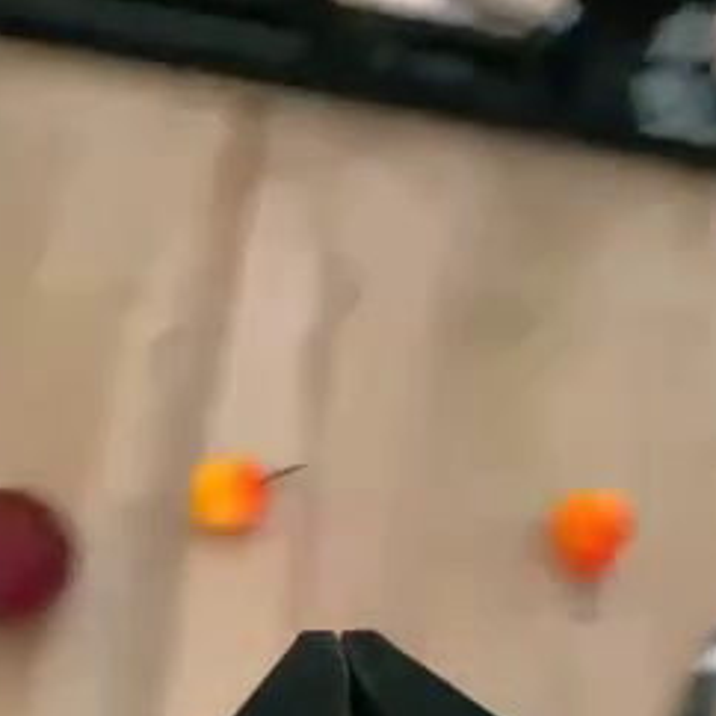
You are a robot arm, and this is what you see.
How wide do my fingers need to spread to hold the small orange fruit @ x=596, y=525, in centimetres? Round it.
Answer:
Roughly 3 centimetres
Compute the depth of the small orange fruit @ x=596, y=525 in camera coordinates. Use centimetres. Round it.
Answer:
Roughly 38 centimetres
